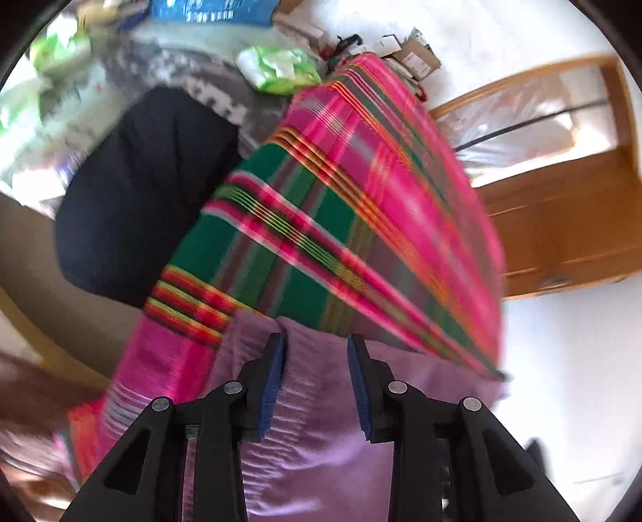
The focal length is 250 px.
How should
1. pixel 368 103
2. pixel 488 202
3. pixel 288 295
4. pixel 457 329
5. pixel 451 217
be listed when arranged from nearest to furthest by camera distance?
pixel 288 295
pixel 368 103
pixel 457 329
pixel 451 217
pixel 488 202

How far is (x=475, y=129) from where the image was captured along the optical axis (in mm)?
1207

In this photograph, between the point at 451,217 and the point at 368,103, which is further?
the point at 451,217

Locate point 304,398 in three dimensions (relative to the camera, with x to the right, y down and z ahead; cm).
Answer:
(-0.8, 6.3, 11.7)

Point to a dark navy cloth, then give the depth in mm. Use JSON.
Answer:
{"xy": [133, 193], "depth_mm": 166}

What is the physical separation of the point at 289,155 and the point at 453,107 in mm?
1364

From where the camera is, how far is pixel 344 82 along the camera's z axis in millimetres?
230

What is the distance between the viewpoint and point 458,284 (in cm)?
33.3

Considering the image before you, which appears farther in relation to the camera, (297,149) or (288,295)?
(297,149)

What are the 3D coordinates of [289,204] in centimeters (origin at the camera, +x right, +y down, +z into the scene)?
(-2.1, -4.8, 16.0)

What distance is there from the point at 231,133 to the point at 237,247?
183 millimetres

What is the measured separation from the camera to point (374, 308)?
20.0 centimetres

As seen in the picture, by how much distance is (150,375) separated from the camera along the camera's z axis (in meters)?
0.093

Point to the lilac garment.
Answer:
[321,433]

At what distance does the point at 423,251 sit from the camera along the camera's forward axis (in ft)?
0.887

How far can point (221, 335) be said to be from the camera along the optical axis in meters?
0.121

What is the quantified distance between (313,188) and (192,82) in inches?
10.85

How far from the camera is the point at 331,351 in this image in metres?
0.136

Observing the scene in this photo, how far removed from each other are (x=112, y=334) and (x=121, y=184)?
13.8 centimetres
